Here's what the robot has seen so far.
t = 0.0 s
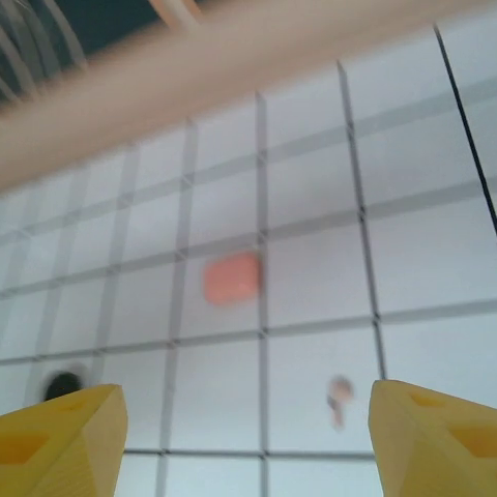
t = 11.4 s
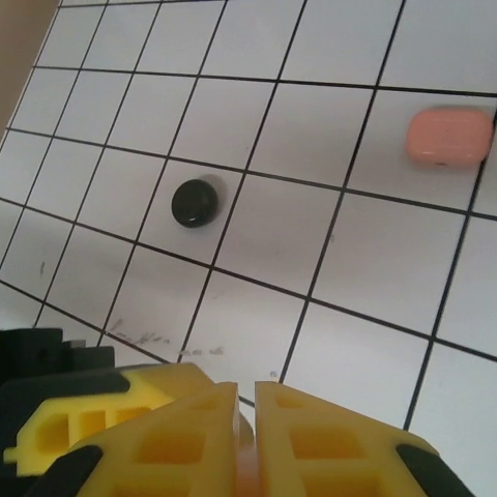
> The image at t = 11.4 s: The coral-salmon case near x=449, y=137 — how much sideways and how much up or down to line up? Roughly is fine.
You'd go 16 centimeters right and 1 centimeter up.
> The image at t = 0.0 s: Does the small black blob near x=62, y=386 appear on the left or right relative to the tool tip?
Left, I think.
